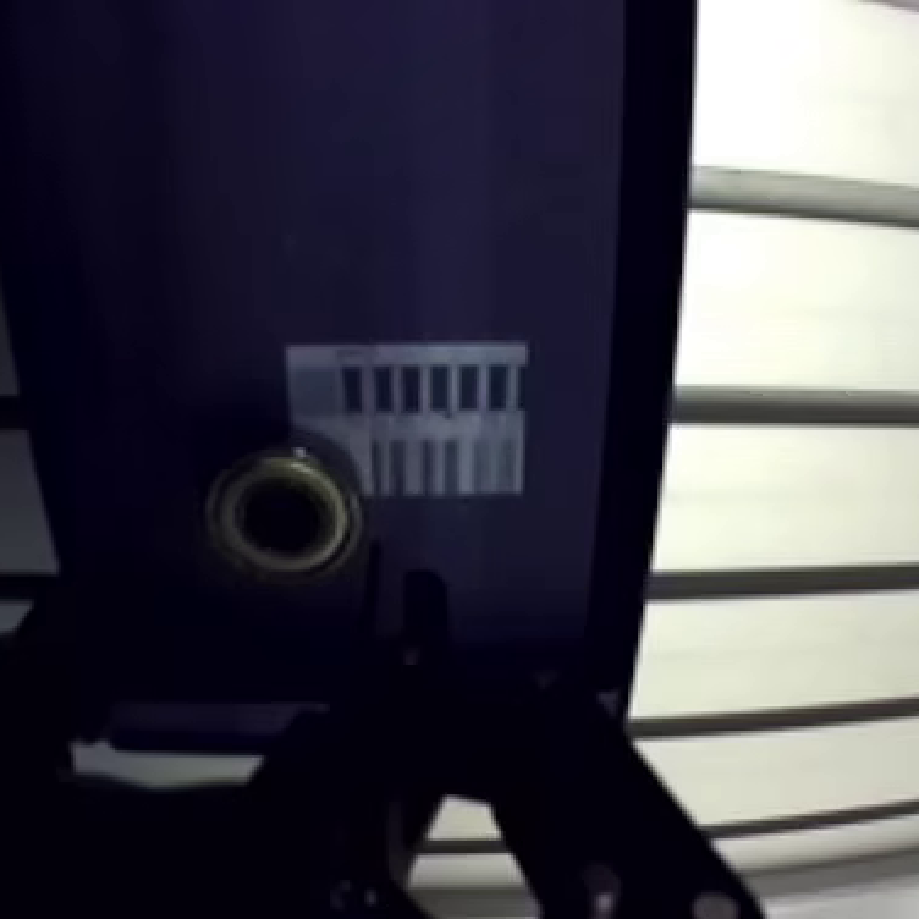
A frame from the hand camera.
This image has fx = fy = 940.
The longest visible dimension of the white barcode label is 5 centimeters.
